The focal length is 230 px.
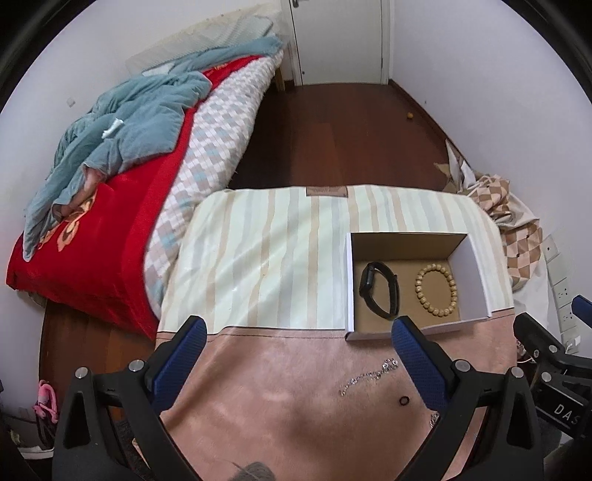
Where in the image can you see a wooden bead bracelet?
(437, 289)

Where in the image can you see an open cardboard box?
[352,282]

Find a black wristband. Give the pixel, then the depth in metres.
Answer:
(377, 291), 0.294 metres

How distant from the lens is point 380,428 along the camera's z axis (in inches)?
7.97

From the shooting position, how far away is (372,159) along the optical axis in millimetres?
1094

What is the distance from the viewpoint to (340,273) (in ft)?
1.029

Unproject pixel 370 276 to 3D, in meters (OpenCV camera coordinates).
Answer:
(0.092, 0.032, 0.275)

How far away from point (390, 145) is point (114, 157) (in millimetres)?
1326

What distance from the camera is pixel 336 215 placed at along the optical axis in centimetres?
36.1

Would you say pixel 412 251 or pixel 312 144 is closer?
pixel 412 251

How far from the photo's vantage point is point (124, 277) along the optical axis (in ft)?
1.014

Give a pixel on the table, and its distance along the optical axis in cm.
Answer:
[258,252], 34.2 cm

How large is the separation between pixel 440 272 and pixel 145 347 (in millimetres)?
1010

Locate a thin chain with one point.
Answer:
[367,375]

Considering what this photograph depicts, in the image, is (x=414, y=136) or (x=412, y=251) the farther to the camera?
(x=414, y=136)

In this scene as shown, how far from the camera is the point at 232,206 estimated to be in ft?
1.309

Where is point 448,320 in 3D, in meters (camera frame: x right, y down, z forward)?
(0.211, 0.097, 0.257)

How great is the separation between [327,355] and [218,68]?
5.132ft

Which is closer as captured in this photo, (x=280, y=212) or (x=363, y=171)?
(x=280, y=212)

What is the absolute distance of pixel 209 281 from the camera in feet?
1.067

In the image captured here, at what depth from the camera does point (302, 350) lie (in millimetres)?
269

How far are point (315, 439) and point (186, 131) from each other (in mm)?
726
